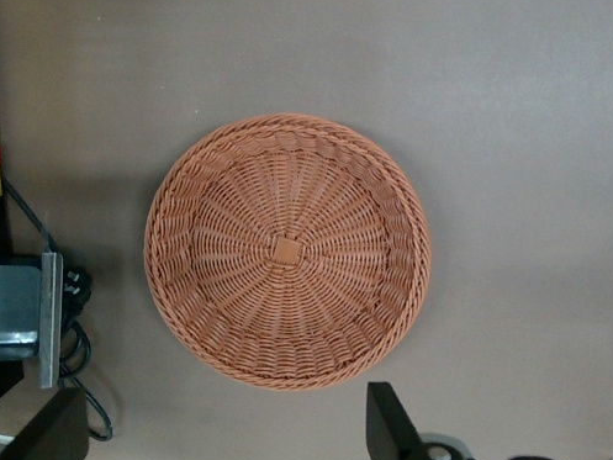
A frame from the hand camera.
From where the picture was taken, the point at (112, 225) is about 55cm away.
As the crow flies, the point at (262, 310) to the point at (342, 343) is 10cm.
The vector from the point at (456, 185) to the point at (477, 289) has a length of 12cm.
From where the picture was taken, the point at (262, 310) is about 55cm away.
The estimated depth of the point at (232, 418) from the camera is 60cm.
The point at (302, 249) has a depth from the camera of 53cm.
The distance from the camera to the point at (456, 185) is 52cm.
